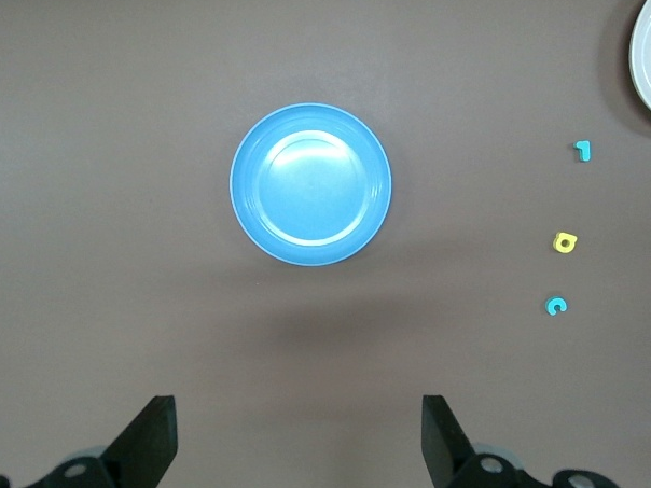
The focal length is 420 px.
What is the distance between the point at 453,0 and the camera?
1.623 ft

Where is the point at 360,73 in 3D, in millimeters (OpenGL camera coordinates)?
(43, 208, -510)

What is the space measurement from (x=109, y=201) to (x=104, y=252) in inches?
2.69

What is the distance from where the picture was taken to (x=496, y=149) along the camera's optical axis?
1.714ft

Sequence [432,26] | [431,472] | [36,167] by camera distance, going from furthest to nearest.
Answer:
[36,167] > [432,26] > [431,472]

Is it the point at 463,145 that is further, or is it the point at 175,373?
the point at 175,373

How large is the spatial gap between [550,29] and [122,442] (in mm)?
593

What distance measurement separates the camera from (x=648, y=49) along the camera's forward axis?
49.7cm

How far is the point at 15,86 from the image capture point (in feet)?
1.704

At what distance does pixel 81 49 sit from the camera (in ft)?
1.675

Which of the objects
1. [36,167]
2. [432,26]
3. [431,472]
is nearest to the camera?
[431,472]

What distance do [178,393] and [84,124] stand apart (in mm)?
379

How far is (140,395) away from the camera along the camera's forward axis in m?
0.584

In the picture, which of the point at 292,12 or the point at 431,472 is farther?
the point at 292,12

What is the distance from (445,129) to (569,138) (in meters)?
0.156

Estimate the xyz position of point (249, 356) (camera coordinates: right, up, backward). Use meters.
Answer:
(-0.104, -0.154, -0.572)

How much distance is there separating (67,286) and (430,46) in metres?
0.563

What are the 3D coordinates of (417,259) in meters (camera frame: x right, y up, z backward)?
(0.121, -0.020, -0.547)

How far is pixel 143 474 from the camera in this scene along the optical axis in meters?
0.124

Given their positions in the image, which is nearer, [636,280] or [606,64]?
[606,64]

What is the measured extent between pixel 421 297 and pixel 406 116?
23.4 cm

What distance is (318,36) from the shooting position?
504 millimetres

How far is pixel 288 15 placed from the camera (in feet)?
1.642
